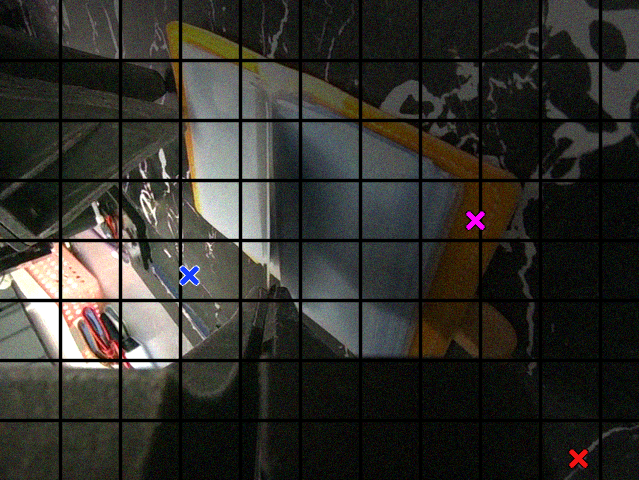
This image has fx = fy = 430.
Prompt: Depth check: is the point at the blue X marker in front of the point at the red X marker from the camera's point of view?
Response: No.

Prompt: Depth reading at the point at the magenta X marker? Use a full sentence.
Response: Seen from the camera, the point at the magenta X marker lies at a depth of 4.4 in.

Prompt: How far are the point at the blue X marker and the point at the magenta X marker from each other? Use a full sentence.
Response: The distance of the point at the blue X marker from the point at the magenta X marker is about 10.6 in.

